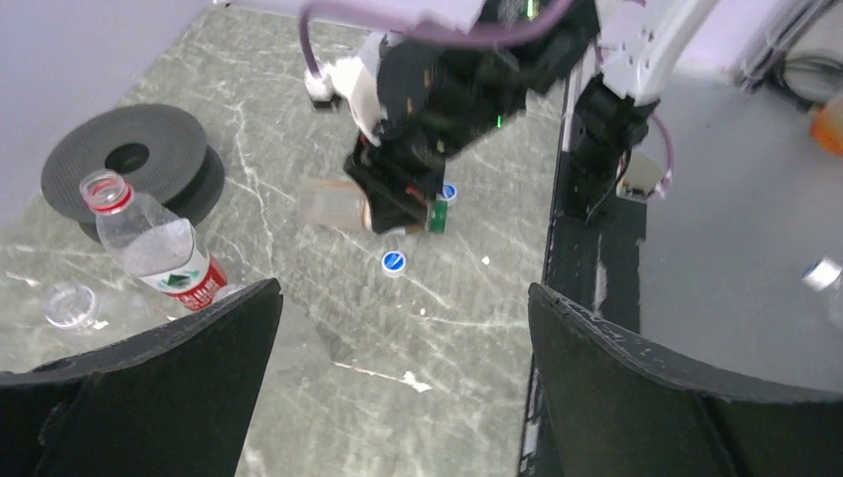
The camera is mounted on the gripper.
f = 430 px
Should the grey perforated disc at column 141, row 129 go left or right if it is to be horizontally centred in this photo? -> right
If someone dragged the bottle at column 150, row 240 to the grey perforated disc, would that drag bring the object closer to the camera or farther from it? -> farther
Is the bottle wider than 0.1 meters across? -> nope
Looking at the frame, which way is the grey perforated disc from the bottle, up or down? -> up
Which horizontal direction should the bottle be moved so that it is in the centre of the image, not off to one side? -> right
